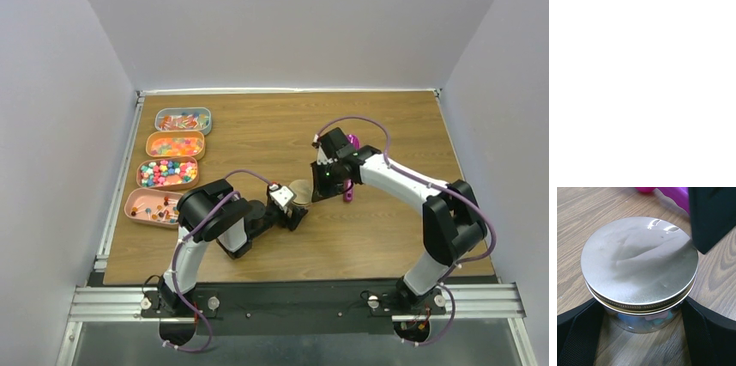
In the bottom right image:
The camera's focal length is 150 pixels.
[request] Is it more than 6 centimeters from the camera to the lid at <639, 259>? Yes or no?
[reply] Yes.
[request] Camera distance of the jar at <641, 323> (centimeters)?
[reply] 10.8 centimeters.
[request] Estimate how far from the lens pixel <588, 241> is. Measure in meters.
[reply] 0.109 meters.
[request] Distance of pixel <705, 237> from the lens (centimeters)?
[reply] 9.2 centimeters.
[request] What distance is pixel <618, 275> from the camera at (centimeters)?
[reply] 9.2 centimeters.
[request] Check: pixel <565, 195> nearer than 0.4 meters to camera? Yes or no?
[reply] Yes.
